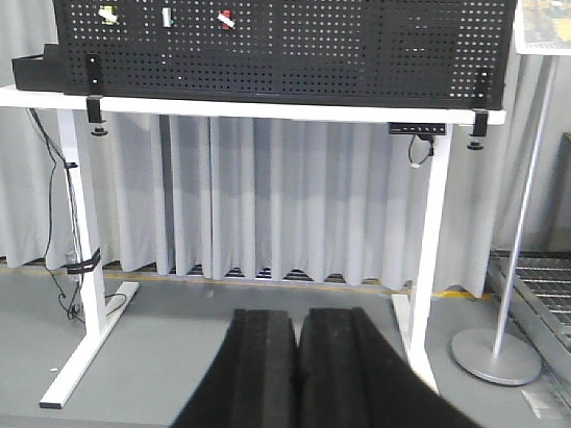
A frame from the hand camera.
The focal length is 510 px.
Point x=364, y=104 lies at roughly 1.17m from the camera.
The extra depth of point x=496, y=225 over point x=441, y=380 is 0.54m.
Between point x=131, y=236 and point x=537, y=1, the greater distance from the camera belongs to point x=131, y=236.
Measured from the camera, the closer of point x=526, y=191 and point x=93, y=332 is point x=526, y=191.
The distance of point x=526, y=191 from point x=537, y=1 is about 0.51m.
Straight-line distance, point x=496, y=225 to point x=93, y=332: 1.58m.
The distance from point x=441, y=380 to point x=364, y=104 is 0.91m.
